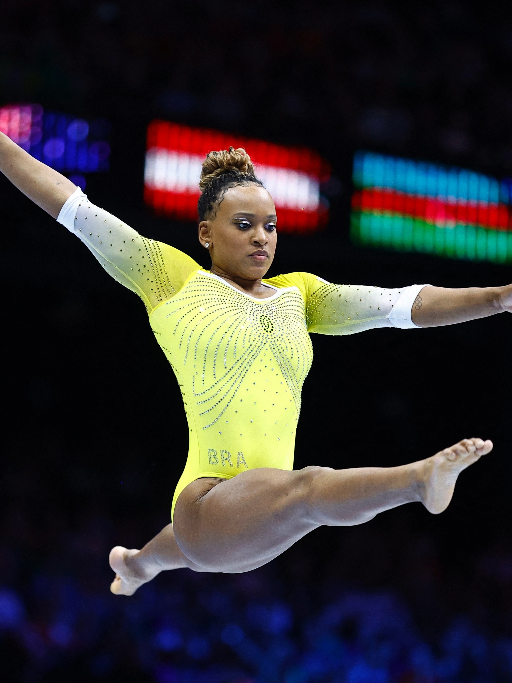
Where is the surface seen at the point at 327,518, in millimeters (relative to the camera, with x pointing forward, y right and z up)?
(4195, 191, -475)

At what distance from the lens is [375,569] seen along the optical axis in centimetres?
1096

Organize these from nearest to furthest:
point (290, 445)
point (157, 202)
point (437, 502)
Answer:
point (437, 502), point (290, 445), point (157, 202)

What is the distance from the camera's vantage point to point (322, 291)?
20.1ft

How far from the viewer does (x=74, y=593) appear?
956cm

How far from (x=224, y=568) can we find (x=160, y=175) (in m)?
4.56

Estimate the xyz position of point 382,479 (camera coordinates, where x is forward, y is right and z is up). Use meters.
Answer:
(3.95, 0.32, -0.35)

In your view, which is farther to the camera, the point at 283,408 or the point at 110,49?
the point at 110,49

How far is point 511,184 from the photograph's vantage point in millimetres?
11156

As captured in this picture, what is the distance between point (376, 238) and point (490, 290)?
5.11 metres

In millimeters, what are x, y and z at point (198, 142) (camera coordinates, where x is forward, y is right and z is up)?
(9430, -347, 1195)

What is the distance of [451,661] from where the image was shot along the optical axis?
35.2 ft

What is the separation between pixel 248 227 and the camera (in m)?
5.66

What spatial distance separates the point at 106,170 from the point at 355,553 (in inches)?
140

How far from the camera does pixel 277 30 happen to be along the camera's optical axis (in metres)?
11.3

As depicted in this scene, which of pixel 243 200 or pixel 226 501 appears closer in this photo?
pixel 226 501

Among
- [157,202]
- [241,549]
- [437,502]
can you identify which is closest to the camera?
[437,502]

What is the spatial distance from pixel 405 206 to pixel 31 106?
2.87 m

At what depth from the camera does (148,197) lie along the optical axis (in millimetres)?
9117

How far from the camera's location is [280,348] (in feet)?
18.1

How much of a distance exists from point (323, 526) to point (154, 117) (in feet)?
12.3

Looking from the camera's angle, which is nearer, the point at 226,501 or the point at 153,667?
the point at 226,501

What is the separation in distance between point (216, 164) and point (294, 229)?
12.8 feet
